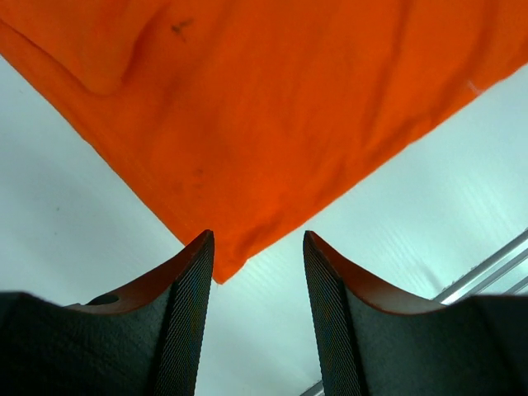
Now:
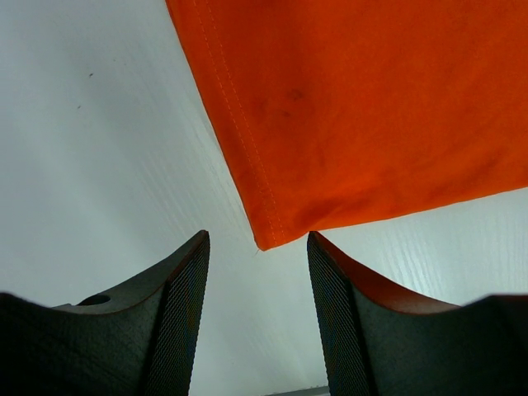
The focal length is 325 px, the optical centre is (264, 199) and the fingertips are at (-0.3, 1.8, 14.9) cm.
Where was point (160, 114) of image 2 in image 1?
[114, 218]
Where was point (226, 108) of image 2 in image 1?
[157, 197]
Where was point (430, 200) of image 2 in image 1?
[315, 206]
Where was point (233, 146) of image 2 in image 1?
[172, 220]
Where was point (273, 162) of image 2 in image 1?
[203, 220]
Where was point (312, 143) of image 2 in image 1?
[223, 199]
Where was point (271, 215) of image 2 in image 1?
[217, 256]
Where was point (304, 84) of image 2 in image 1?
[201, 163]
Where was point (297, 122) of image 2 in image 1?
[207, 189]
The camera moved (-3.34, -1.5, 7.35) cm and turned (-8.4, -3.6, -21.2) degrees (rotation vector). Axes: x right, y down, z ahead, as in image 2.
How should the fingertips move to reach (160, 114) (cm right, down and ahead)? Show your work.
Match in image 1: (114, 218)
Lens distortion: small, but the point shifts too little to triangulate reliably
Depth ≈ 17.7 cm
Right of the camera = (x − centre x) × depth / focal length = (160 − 264) × 17.7 / 325 = -5.7 cm
Down from the camera = (y − centre y) × depth / focal length = (114 − 199) × 17.7 / 325 = -4.6 cm
From the fingertips = (right, down, depth) − fingertips = (-5.7, -4.6, 17.7) − (-0.3, 1.8, 14.9) = (-5.4, -6.4, 2.8) cm
Between the fingers? no
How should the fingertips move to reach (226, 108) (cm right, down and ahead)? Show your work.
Match in image 1: (157, 197)
Lens distortion: small
Corrected for the turn = (157, 197) rotated by (8.4, 3.6, 21.2) degrees = (194, 115)
Disparity in x = 194 − 226 = -32 px
Pixels from centre = 194 − 264 = -70 px
Depth = (focal length × move right − pixels from centre × move ahead) / disparity = (325 × (-3.34) − (-70) × 7.35) / (-32) = (-1085.5 − (-514.5)) / (-32) = -571 / (-32) = 17.8 cm
Right of the camera = (x − centre x) × depth / focal length = (226 − 264) × 17.8 / 325 = -2.1 cm
Down from the camera = (y − centre y) × depth / focal length = (108 − 199) × 17.8 / 325 = -5.0 cm
From the fingertips = (right, down, depth) − fingertips = (-2.1, -5.0, 17.8) − (-0.3, 1.8, 14.9) = (-1.8, -6.8, 2.9) cm
Between the fingers? no
